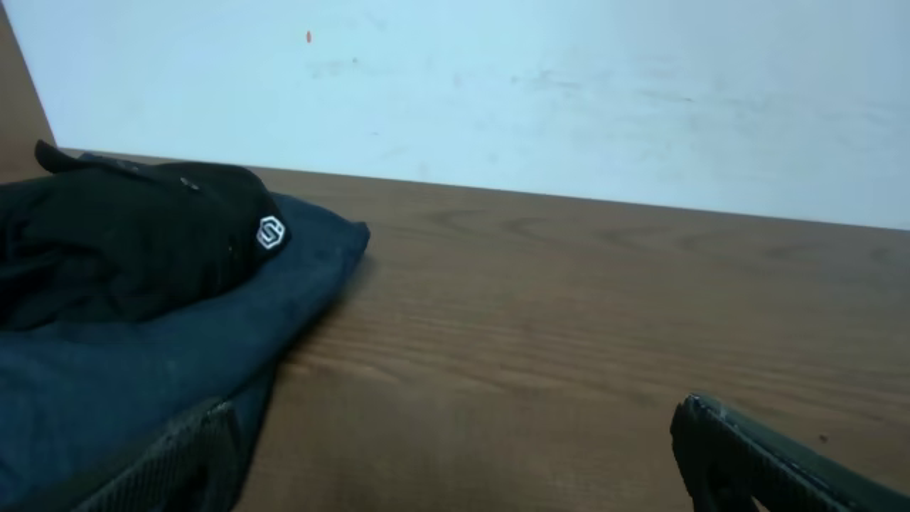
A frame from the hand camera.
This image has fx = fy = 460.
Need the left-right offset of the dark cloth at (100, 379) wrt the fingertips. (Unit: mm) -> left: 158 mm
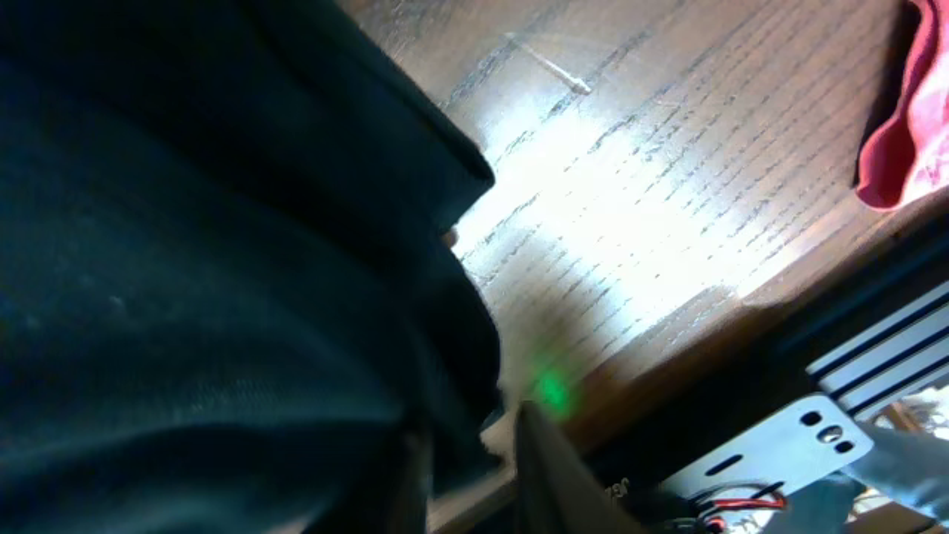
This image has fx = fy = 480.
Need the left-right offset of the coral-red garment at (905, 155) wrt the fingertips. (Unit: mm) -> right: 120 mm
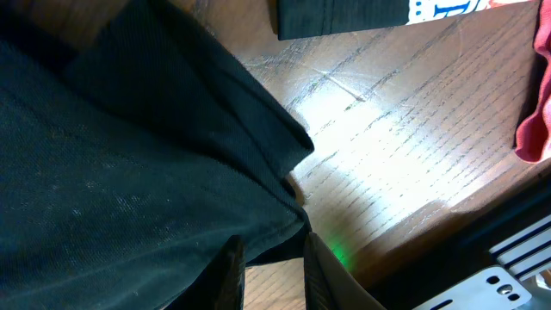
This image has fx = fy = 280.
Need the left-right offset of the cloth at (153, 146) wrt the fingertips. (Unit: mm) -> left: 50 mm
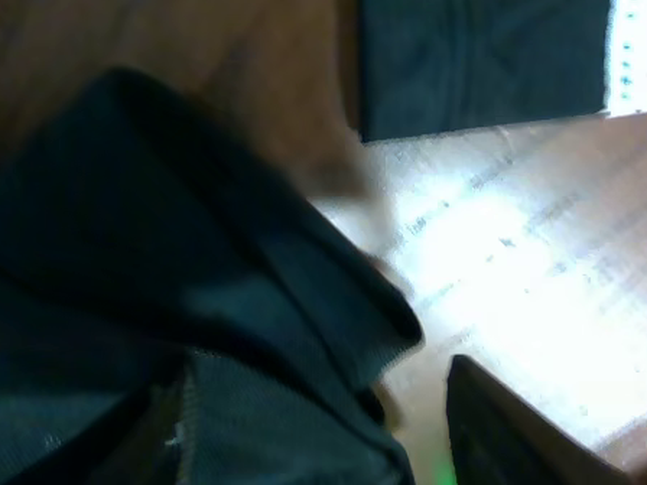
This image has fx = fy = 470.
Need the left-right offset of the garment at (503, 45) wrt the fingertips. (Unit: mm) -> right: 34 mm
